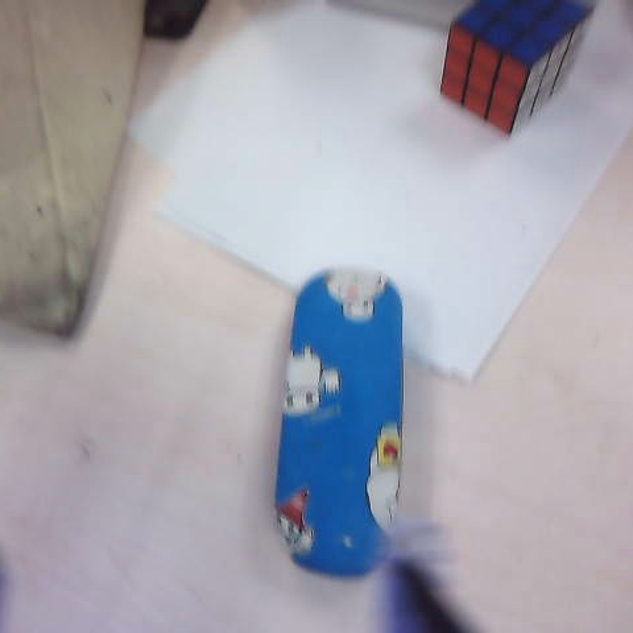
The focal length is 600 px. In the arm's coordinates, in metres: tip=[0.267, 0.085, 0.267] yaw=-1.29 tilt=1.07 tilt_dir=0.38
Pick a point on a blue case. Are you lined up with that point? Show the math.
Blue case: pixel (340, 421)
Spot straight below the gripper: (320, 621)
Offset right in the picture ≈ 0.018 m
Offset up in the picture ≈ 0.087 m
Picture right, in the arm's axes = (cos(yaw), sin(yaw)) = (cos(-1.29), sin(-1.29)) = (0.277, -0.961)
Picture up, in the arm's axes = (-sin(yaw), cos(yaw)) = (0.961, 0.277)
Move = offset right · picture right + offset up · picture up = 0.018 · (0.277, -0.961) + 0.087 · (0.961, 0.277) = (0.089, 0.007) m
New position = tip + move = (0.267, 0.085) + (0.089, 0.007) = (0.356, 0.092) m
Distance to move = √(0.089² + 0.007²) = 0.089 m
Lined up (within 0.02 m)? 0.089 ≥ 0.02, so no
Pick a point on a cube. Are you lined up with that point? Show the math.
Cube: pixel (511, 49)
Spot straight below the gripper: (320, 621)
Offset right in the picture ≈ 0.129 m
Offset up in the picture ≈ 0.291 m
Picture right, in the arm's axes = (cos(yaw), sin(yaw)) = (cos(-1.29), sin(-1.29)) = (0.277, -0.961)
Picture up, in the arm's axes = (-sin(yaw), cos(yaw)) = (0.961, 0.277)
Move = offset right · picture right + offset up · picture up = 0.129 · (0.277, -0.961) + 0.291 · (0.961, 0.277) = (0.315, -0.043) m
New position = tip + move = (0.267, 0.085) + (0.315, -0.043) = (0.582, 0.042) m
Distance to move = √(0.315² + (-0.043)²) = 0.318 m
Lined up (within 0.02 m)? 0.318 ≥ 0.02, so no
